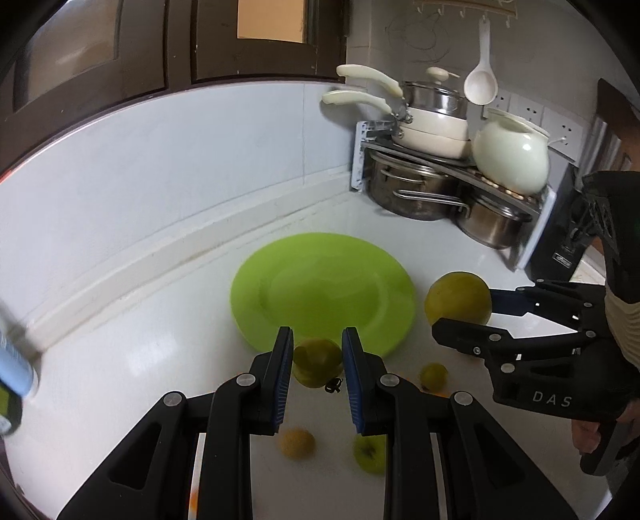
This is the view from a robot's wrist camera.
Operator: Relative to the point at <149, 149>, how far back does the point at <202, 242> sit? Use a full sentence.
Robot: From the viewpoint, the point at <202, 242> is farther than the point at <149, 149> by approximately 12.2 cm.
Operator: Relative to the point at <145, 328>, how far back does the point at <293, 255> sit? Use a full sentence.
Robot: From the viewpoint, the point at <293, 255> is farther than the point at <145, 328> by approximately 9.6 cm.
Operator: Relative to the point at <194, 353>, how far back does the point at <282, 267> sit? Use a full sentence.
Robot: From the viewpoint, the point at <282, 267> is farther than the point at <194, 353> by approximately 9.8 cm.
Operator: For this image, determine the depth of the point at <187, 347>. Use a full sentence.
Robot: Looking through the camera, the point at <187, 347> is about 24.2 cm away.
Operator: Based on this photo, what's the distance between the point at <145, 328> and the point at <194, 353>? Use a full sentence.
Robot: The distance separating the point at <145, 328> and the point at <194, 353> is roughly 8.7 cm.
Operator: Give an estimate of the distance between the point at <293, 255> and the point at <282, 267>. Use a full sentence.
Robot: Between the point at <293, 255> and the point at <282, 267>, the distance is 2.7 cm.
